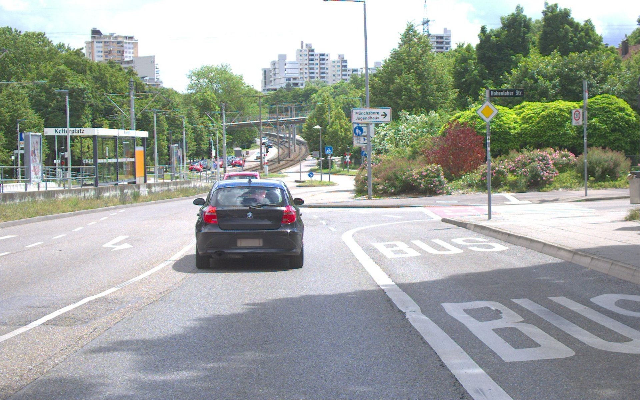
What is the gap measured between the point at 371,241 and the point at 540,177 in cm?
2274

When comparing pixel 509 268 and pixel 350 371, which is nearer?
pixel 350 371

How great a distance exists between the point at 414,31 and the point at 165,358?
65663 millimetres

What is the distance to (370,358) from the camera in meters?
9.44

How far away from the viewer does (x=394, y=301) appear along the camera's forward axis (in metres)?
13.5

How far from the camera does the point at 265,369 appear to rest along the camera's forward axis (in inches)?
353

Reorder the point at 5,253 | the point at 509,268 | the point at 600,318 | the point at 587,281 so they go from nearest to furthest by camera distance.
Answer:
the point at 600,318 < the point at 587,281 < the point at 509,268 < the point at 5,253

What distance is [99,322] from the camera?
11593 mm

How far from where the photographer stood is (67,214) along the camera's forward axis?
3550 centimetres

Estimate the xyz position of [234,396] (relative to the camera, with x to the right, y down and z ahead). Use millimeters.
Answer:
(-576, 1382, 7908)

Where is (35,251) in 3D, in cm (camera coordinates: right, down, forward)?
(-534, 104, 2157)

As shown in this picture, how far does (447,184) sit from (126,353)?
3644cm

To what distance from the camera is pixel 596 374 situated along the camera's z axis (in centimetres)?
854

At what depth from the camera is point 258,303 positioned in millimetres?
13294

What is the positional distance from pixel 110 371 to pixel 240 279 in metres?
7.42

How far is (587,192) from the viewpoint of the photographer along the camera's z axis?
4207cm

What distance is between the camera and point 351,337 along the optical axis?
10593 mm

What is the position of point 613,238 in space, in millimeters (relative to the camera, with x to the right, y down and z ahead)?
(5001, 708, 19335)

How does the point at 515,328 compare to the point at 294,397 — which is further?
the point at 515,328

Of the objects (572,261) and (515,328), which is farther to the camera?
(572,261)

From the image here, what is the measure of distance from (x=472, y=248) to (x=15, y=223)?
14.5m

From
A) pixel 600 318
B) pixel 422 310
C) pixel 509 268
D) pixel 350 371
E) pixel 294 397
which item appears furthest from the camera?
pixel 509 268

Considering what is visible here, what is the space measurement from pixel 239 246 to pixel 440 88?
56.0 metres
